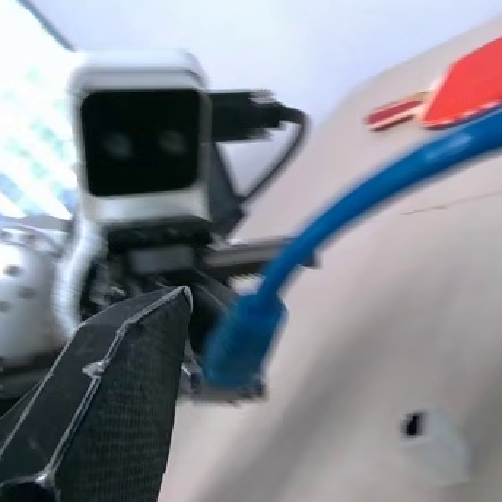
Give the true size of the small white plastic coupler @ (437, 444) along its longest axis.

Roughly 0.04 m at its longest.

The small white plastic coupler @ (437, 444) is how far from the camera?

It's 0.24 m away.

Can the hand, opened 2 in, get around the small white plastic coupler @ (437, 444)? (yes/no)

Yes.

